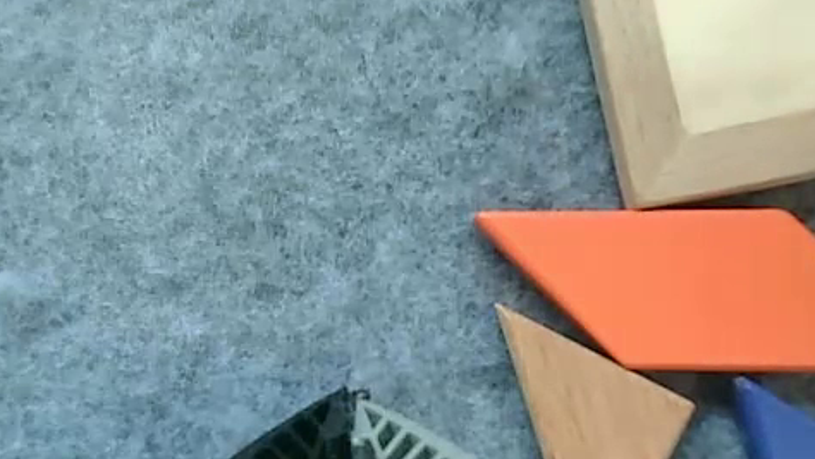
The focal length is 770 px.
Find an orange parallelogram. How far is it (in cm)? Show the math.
Position in the image: (726, 291)
Edges: (709, 210), (709, 370)
Span in the image = 370 − 210 = 160 px
True span ≈ 2.5 cm
Distance = focal length × true span ÷ span in the image = 770 × 2.5 ÷ 160 = 12.0 cm
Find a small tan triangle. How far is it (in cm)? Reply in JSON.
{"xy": [607, 425], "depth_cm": 12.0}
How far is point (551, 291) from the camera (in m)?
0.123
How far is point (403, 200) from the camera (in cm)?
13.6
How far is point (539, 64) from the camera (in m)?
0.134
